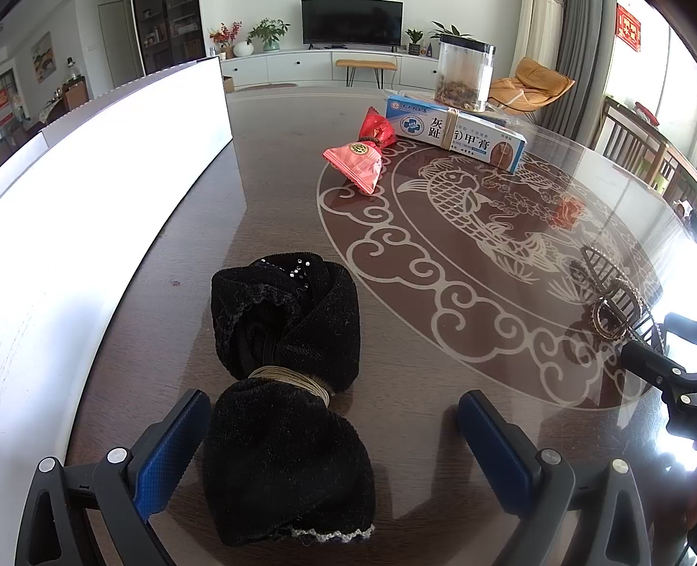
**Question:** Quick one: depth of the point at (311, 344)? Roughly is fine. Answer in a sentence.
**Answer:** The range from the camera to the point at (311, 344) is 94 mm.

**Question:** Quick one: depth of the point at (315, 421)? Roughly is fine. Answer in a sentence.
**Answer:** The range from the camera to the point at (315, 421) is 74 mm.

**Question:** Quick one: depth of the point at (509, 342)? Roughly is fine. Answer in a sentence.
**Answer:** The range from the camera to the point at (509, 342) is 135 mm.

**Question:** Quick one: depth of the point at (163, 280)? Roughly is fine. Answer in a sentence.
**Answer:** The range from the camera to the point at (163, 280) is 153 mm.

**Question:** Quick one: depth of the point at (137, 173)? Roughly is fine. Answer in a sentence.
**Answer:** The range from the camera to the point at (137, 173) is 144 mm.

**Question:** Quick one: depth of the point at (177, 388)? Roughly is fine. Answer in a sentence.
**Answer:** The range from the camera to the point at (177, 388) is 112 mm.

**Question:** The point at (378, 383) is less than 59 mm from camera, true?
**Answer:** no

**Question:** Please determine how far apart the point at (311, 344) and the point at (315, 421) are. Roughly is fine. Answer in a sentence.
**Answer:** The straight-line distance between the point at (311, 344) and the point at (315, 421) is 27 mm.

